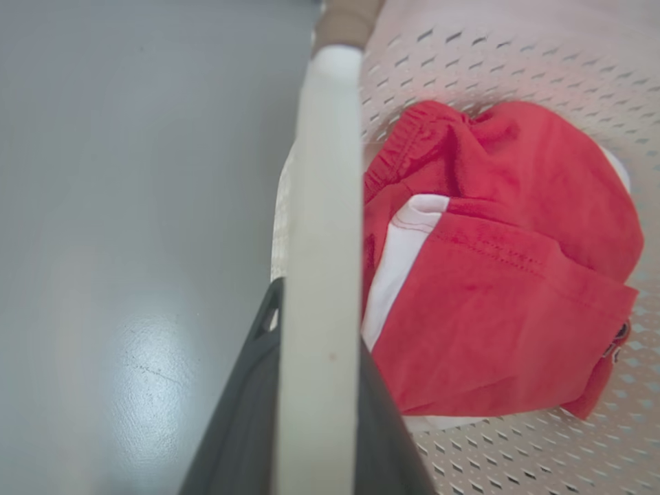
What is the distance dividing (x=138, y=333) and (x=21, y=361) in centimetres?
10.1

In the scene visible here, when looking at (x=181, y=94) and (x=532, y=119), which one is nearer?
(x=532, y=119)

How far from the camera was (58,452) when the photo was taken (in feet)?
0.782

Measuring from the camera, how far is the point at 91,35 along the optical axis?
0.279m

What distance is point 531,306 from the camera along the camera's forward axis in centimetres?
18.5

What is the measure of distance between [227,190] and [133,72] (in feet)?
0.471

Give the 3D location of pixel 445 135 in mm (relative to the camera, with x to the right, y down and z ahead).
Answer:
(60, -59, 177)

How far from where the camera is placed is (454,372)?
0.181 m

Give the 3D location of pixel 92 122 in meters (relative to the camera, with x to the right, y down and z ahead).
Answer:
(-0.215, -0.113, 0.281)

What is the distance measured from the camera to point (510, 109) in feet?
0.615

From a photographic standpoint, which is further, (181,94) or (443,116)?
(181,94)

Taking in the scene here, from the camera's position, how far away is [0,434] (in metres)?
0.238

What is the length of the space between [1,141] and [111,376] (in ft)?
0.731

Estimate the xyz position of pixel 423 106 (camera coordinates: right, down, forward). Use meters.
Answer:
(0.047, -0.072, 0.171)

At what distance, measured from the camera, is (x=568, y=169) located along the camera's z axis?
20.4cm

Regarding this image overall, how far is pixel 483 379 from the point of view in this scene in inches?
7.35

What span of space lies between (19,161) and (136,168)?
0.317 feet

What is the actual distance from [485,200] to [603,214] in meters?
0.088

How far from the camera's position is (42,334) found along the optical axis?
0.258 m

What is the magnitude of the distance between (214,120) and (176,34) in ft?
0.322

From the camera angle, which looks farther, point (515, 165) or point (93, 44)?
point (93, 44)
